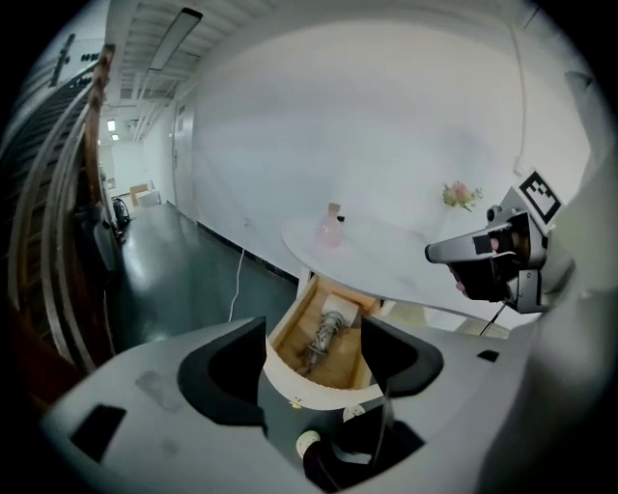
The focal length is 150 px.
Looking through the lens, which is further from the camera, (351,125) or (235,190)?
(235,190)

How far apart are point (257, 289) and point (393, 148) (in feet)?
4.500

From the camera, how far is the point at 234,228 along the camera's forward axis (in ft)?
4.647

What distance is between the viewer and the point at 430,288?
28.6 centimetres

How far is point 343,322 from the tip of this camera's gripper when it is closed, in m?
0.335

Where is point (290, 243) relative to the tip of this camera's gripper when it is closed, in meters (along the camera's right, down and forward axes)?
(-0.059, -0.061, 0.239)

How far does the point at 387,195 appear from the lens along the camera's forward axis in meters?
0.689

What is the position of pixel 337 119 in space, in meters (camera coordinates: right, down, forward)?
(0.145, -0.708, 0.649)

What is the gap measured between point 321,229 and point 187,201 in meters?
2.551

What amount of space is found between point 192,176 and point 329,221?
222.4cm

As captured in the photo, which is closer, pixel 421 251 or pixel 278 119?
pixel 421 251

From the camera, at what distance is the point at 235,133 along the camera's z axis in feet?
3.243

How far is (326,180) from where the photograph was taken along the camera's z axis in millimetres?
816

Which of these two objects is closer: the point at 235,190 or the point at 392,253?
the point at 392,253

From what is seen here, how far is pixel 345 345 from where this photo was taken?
0.360 meters

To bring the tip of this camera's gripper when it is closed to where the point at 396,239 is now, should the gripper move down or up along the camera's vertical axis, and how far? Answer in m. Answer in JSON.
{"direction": "up", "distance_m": 0.081}

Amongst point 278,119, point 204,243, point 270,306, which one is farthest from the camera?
point 204,243

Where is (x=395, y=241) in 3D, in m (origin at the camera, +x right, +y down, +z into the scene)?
(0.314, -0.019, 0.501)

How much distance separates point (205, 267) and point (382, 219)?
1595 millimetres

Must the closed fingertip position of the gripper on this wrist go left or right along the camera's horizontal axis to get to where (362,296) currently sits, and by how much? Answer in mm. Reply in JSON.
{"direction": "right", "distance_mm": 150}

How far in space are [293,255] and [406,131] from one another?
0.799 meters

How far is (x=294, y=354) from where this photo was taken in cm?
32.3

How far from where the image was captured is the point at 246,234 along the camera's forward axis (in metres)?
1.350

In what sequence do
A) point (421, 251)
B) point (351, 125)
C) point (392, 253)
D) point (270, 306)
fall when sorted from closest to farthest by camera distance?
point (392, 253), point (421, 251), point (351, 125), point (270, 306)

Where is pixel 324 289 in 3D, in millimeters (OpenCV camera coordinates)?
(47, 148, 487)

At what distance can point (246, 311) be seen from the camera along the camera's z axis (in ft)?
3.318

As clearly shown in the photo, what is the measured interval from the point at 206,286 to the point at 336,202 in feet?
4.151
